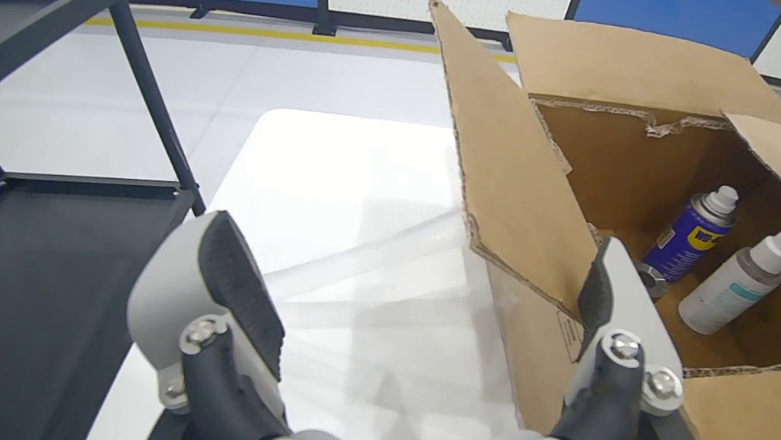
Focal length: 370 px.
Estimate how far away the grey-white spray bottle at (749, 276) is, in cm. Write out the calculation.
Physical size ≈ 4.0 cm
Edges: (733, 255), (765, 295)
Apparent size = √((765 − 733)² + (295 − 255)²) = 51 px
Depth = focal length × physical size ÷ apparent size = 370 × 4.0 ÷ 51 = 29.0 cm
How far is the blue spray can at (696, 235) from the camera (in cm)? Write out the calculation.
Physical size ≈ 4.1 cm
Edges: (676, 218), (712, 248)
Apparent size = √((712 − 676)² + (248 − 218)²) = 47 px
Depth = focal length × physical size ÷ apparent size = 370 × 4.1 ÷ 47 = 32.3 cm
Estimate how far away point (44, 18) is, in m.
0.34
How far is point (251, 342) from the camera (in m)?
0.09
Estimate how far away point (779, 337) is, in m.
0.34
